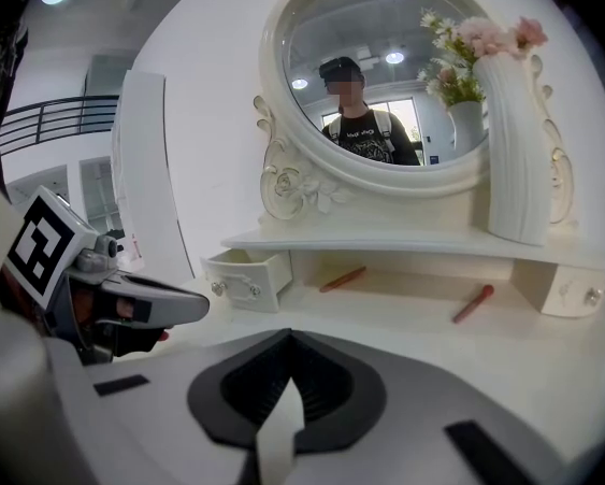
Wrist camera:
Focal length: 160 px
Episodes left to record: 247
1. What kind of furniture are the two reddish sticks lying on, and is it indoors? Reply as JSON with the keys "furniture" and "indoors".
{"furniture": "dressing table", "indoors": true}
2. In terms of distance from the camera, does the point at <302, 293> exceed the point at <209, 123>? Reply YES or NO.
NO.
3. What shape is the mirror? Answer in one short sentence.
The mirror is rounded.
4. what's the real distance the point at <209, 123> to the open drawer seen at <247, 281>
0.574 m.
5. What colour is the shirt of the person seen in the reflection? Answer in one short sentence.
The shirt is black.
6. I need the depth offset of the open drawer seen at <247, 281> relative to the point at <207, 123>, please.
-0.238 m.
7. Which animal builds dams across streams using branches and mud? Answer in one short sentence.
Beavers build dams from branches and mud.
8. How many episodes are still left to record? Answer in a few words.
247 episodes
